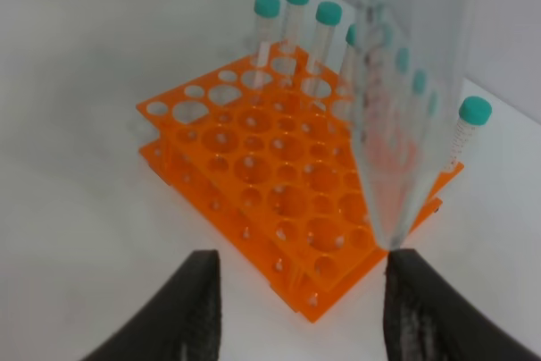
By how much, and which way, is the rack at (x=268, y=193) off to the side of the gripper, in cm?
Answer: Left 0.9 cm
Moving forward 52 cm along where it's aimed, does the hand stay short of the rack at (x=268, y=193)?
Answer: No
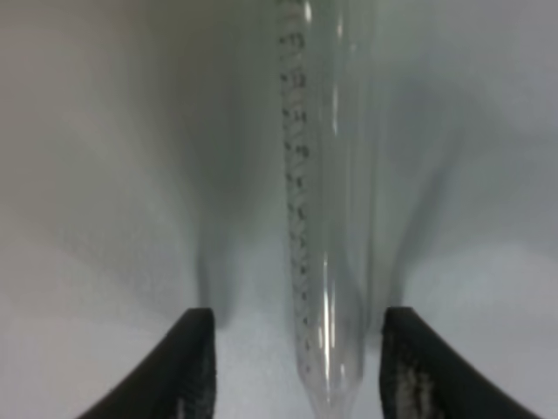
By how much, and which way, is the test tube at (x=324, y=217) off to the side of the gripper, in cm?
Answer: Right 0.7 cm
